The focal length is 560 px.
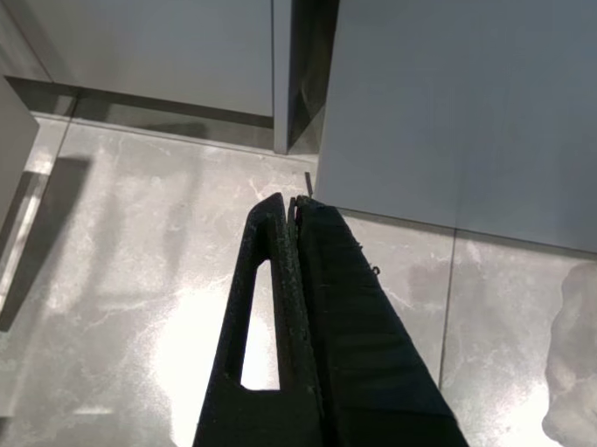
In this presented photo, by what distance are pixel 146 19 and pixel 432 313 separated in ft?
1.67

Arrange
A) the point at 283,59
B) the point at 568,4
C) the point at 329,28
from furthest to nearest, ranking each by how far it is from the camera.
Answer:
the point at 283,59, the point at 329,28, the point at 568,4

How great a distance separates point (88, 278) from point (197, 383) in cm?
21.2

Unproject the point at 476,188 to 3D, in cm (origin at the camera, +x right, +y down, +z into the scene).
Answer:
(20.1, -4.0, 66.2)

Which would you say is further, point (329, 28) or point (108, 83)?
point (108, 83)

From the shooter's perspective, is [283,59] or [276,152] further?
[276,152]

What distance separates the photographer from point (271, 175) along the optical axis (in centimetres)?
81.8

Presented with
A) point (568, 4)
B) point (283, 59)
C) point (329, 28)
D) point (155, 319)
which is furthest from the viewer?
point (155, 319)

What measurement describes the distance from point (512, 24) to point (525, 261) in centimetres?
43.7

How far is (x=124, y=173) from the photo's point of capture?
2.667 feet

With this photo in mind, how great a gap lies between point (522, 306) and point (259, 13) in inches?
19.85

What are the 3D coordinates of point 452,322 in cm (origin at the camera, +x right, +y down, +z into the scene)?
(19.9, 13.1, 75.5)

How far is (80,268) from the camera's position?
0.76 metres

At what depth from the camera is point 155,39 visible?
2.095 ft

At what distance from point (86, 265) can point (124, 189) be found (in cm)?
12.5

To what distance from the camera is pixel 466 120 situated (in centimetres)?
54.4

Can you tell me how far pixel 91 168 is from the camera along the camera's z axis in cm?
81.4

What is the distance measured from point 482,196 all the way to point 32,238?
0.61m

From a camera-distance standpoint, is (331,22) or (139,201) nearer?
(331,22)

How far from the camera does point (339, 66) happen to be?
0.51 m

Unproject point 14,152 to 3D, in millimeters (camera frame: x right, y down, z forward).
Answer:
(-356, -89, 671)

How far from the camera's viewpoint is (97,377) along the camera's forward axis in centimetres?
71.3

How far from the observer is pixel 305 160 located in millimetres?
829
